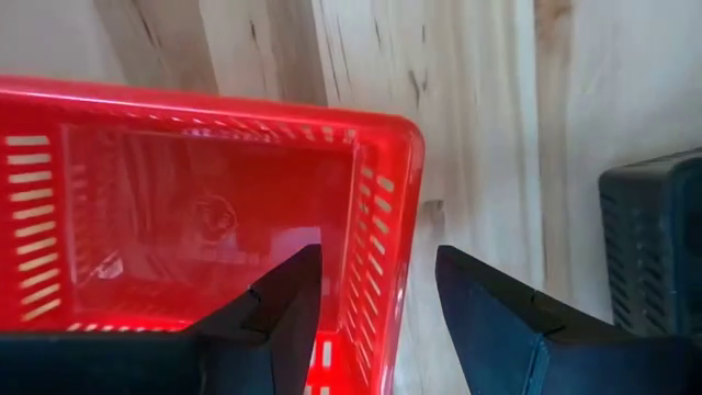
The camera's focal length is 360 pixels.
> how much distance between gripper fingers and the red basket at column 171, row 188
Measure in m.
Around 0.101 metres
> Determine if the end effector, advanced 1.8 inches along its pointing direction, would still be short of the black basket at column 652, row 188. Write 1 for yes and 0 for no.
0
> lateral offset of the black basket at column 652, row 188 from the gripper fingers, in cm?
Right by 10.2 centimetres
